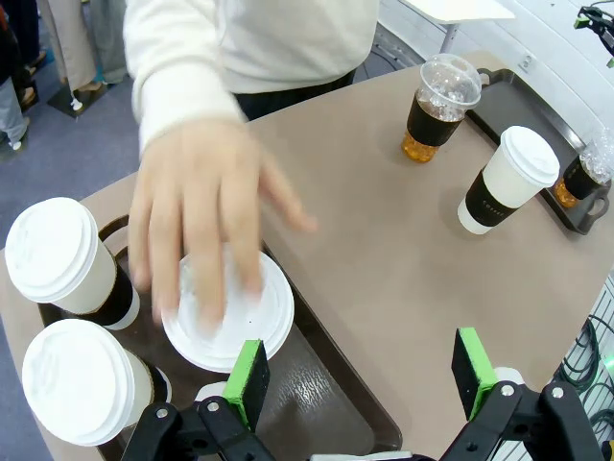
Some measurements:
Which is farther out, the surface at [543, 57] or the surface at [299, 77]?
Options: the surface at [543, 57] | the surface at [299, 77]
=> the surface at [543, 57]
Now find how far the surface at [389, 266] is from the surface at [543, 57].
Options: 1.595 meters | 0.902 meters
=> 1.595 meters
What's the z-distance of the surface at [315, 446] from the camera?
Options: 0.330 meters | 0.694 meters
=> 0.330 meters
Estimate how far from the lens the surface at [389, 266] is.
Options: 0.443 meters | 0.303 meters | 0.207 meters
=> 0.443 meters
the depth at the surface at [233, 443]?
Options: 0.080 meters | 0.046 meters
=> 0.080 meters
